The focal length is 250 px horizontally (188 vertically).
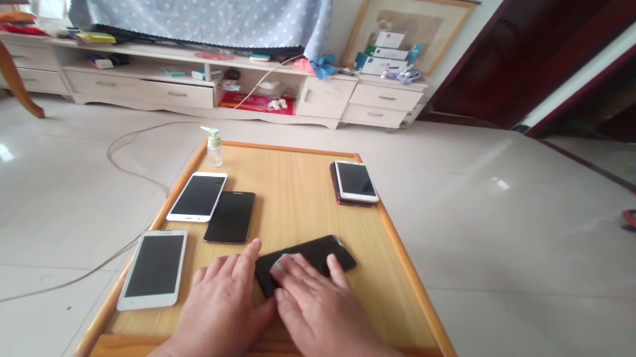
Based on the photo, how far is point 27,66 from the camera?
4.064 ft

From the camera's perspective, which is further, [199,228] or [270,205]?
[270,205]

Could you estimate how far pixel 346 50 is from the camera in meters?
1.661

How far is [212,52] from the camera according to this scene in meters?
1.419

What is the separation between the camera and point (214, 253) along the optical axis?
0.389 m

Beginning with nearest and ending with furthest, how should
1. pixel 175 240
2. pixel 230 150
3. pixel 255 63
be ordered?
pixel 175 240 → pixel 230 150 → pixel 255 63

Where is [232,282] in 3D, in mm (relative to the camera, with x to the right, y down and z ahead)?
(-102, 161, 302)

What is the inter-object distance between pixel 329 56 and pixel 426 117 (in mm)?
1176

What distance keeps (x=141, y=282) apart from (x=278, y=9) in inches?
67.82

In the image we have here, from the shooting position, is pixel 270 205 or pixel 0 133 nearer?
pixel 270 205

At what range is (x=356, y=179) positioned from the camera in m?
0.576

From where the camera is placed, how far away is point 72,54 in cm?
119.8

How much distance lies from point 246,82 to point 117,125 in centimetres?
105.4

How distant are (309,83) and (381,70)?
19.26 inches

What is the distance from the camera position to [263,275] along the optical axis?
37.7 centimetres

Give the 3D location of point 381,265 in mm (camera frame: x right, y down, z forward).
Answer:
(97, 183, 453)

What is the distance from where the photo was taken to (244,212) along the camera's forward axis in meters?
0.452

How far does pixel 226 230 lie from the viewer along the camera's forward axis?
1.379 ft

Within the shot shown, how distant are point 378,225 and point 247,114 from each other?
1.476 metres

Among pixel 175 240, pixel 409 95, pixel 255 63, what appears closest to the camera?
pixel 175 240

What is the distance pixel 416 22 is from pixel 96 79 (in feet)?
7.079

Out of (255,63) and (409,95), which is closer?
(255,63)

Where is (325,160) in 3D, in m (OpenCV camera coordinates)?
(0.015, -0.065, 0.666)
